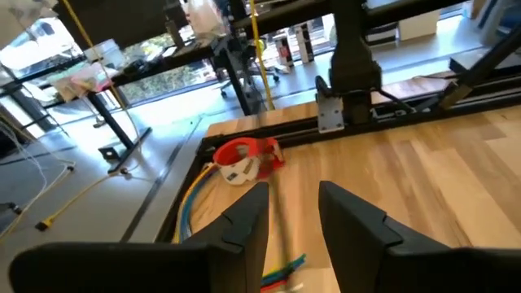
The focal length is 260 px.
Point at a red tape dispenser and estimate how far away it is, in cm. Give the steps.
Location: (247, 163)
Edge pixels: (242, 137), (253, 179)
Size in the image = sqrt((253 - 242)^2 + (179 - 137)^2) = 43 px
Actual size ≈ 8.9 cm
Depth = focal length * actual size / size in the image = 260 * 8.9 / 43 = 53.8 cm
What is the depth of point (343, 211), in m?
0.075
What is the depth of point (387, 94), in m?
0.522
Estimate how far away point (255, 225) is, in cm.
7.2
